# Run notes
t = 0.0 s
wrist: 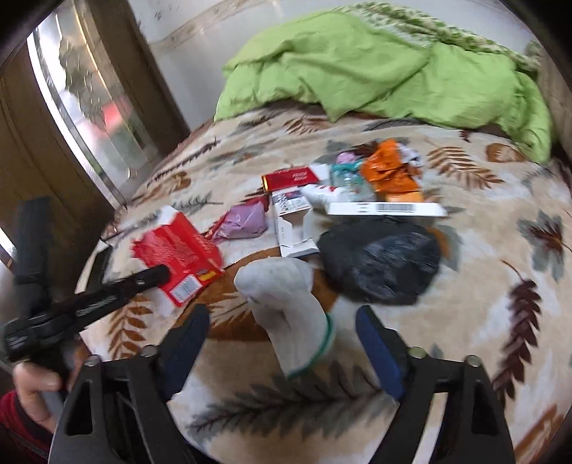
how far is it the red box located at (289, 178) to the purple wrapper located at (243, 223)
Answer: 8.9cm.
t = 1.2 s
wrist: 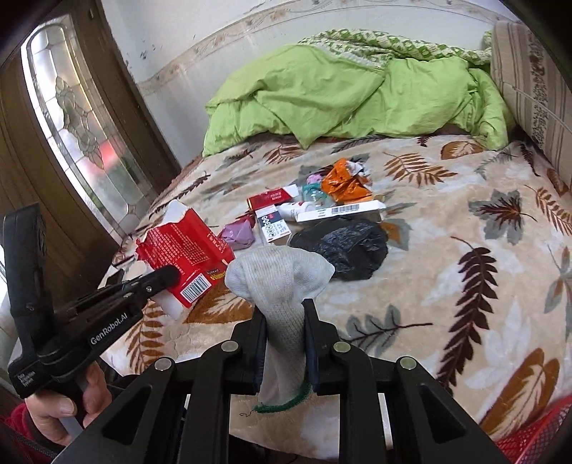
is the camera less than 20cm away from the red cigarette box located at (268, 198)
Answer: No.
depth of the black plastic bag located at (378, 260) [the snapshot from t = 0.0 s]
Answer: 16.1cm.
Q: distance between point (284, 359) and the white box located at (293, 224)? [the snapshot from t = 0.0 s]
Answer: 13.2cm.
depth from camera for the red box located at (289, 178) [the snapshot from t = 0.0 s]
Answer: 27.6cm.
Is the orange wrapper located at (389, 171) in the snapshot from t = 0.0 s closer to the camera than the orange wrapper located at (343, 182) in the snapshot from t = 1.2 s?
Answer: Yes.
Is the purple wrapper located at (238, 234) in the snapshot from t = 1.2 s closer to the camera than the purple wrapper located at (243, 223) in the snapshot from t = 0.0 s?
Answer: No.
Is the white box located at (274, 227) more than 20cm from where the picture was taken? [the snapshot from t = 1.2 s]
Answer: Yes.
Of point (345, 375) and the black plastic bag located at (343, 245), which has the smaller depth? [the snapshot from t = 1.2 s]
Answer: Point (345, 375).
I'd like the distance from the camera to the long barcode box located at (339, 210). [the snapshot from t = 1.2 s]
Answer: 26.6cm.
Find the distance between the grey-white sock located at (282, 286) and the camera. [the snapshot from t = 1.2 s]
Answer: 11.6cm.
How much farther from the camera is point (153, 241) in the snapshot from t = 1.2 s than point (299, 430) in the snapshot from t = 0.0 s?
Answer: 4.3cm.
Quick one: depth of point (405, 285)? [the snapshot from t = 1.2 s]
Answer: 21.6cm.
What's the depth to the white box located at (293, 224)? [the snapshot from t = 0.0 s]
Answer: 22.6cm.
